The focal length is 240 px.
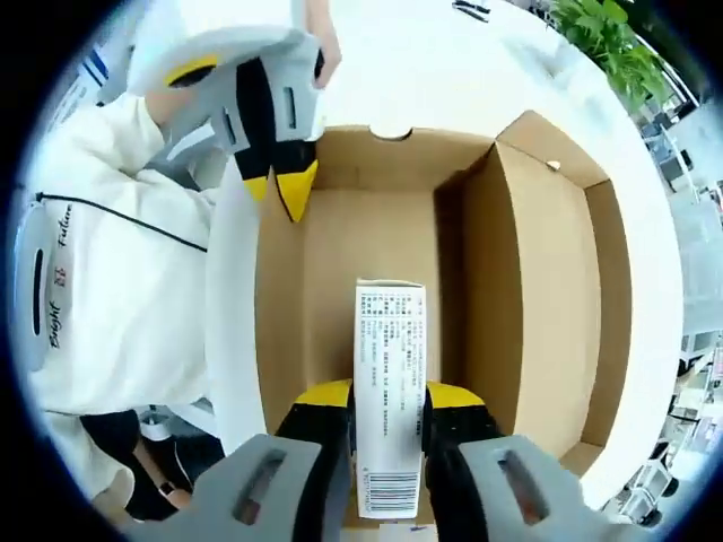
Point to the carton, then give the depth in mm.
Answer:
[390,339], 87 mm

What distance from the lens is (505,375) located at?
0.13m

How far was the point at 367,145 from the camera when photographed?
150 mm

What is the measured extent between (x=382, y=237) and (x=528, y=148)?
150 mm

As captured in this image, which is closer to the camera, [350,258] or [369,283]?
[369,283]

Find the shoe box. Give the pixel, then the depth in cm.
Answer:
(532,282), 12.8 cm

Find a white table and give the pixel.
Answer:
[452,68]

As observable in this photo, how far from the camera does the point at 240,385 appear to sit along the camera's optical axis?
19.1 centimetres

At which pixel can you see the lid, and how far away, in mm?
(559, 294), 139 mm

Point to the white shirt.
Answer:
(102, 294)

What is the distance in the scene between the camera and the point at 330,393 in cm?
8.9

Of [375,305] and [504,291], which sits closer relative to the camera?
[375,305]

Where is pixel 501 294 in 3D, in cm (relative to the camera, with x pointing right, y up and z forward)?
(8.2, -1.3, 14.8)

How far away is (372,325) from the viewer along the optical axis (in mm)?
87

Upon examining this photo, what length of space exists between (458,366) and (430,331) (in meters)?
0.04

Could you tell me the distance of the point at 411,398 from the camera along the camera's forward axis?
0.08 m

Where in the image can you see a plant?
(598, 45)

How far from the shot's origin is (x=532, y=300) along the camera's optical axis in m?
0.13

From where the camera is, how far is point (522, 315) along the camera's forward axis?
0.12 metres

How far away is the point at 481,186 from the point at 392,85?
0.705 feet

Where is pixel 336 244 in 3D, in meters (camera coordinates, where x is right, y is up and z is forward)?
(-0.040, 0.027, 0.210)

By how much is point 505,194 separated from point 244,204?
243mm

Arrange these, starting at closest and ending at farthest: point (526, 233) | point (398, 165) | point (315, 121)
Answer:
point (315, 121)
point (526, 233)
point (398, 165)
